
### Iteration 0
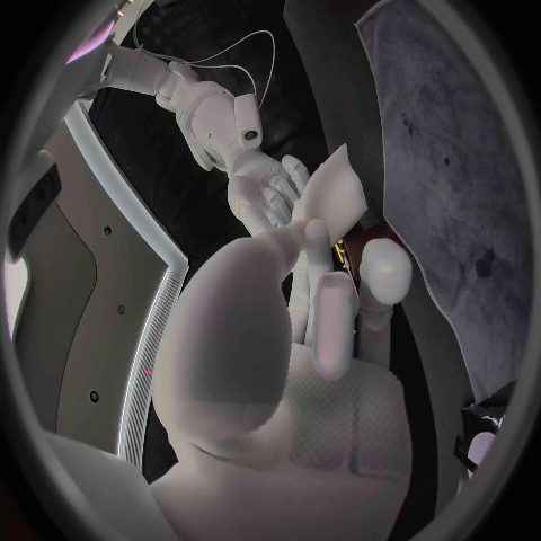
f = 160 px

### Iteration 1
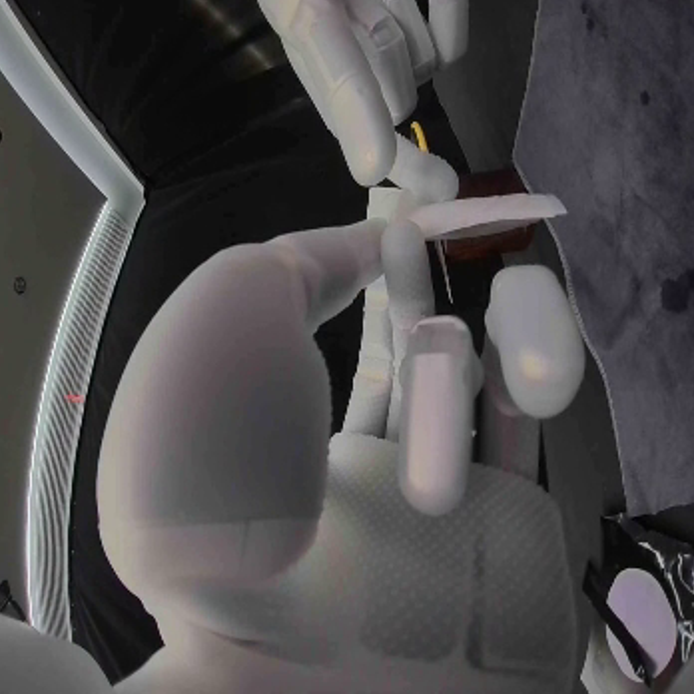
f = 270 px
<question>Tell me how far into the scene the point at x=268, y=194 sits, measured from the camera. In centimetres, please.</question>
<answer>95.8 centimeters.</answer>
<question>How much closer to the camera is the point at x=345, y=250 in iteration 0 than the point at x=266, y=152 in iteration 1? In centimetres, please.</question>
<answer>72.6 centimeters.</answer>
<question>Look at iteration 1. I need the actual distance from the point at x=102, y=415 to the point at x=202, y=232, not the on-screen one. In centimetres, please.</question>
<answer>84.7 centimeters.</answer>
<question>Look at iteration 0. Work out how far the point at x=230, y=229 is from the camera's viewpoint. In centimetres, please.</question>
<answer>137.1 centimeters.</answer>
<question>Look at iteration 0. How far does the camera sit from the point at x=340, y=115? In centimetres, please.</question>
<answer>29.8 centimeters.</answer>
